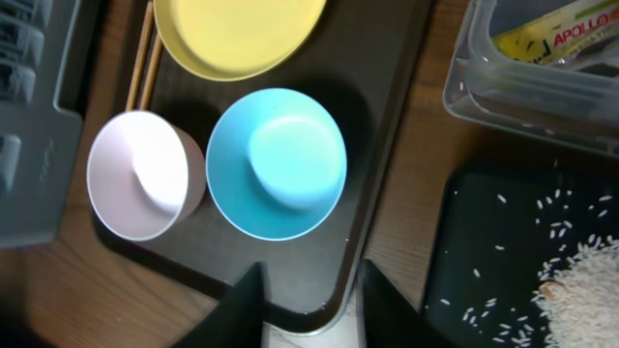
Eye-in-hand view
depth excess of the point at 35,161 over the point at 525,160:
0.101 m
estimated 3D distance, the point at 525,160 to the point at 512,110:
0.040 m
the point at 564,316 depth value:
0.226 m
